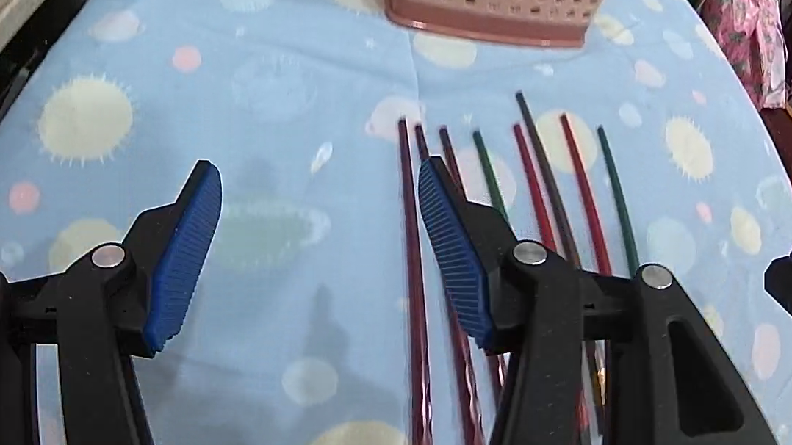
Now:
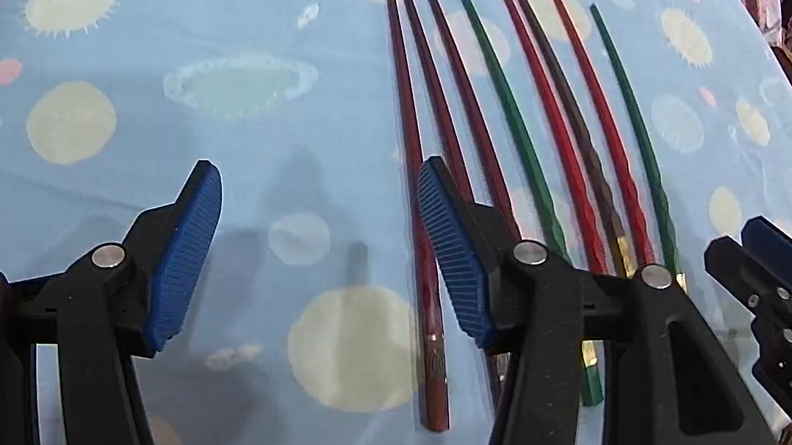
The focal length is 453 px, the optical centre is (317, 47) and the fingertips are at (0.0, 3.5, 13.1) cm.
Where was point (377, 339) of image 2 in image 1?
out of view
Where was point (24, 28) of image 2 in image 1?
[39, 149]
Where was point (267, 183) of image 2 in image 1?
[281, 330]
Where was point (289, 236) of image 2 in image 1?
[300, 379]
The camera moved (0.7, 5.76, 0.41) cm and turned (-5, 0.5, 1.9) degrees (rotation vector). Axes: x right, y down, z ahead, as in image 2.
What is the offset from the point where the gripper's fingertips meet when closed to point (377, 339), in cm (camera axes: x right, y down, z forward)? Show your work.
Same point in image 1: out of view, so can't triangulate
Estimated depth ≈ 14.2 cm
Right of the camera ≈ 2.2 cm
Down from the camera ≈ 10.9 cm
From the fingertips = (right, down, depth) − fingertips = (2.2, 10.9, 14.2) − (0.0, 3.5, 13.1) = (2.2, 7.4, 1.1) cm
Is that point where the fingertips would close? no
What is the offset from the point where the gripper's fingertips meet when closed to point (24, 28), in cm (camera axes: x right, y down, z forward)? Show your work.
Same point in image 1: (39, 149)
Lens distortion: too large to triangulate
Estimated depth ≈ 22.7 cm
Right of the camera ≈ -17.3 cm
Down from the camera ≈ -1.2 cm
From the fingertips = (right, down, depth) − fingertips = (-17.3, -1.2, 22.7) − (0.0, 3.5, 13.1) = (-17.3, -4.7, 9.6) cm
Is that point where the fingertips would close? no
